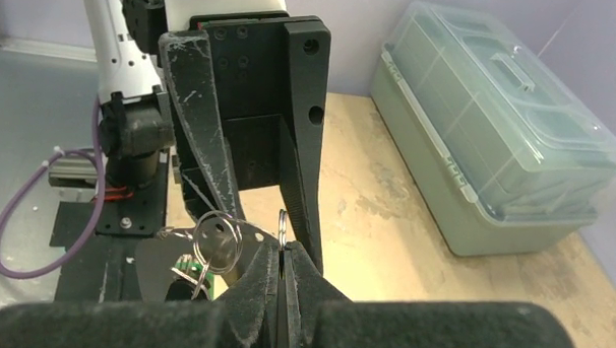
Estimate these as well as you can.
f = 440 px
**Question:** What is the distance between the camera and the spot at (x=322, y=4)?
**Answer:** 769 millimeters, roughly.

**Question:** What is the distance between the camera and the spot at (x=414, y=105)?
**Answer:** 730 millimeters, roughly.

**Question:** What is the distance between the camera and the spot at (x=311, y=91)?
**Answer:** 211 millimeters, roughly.

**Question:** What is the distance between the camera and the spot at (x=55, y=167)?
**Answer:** 567 millimeters, roughly.

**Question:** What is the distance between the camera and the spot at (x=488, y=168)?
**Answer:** 599 millimeters, roughly.

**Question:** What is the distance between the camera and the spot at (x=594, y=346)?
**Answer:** 644 millimeters, roughly.

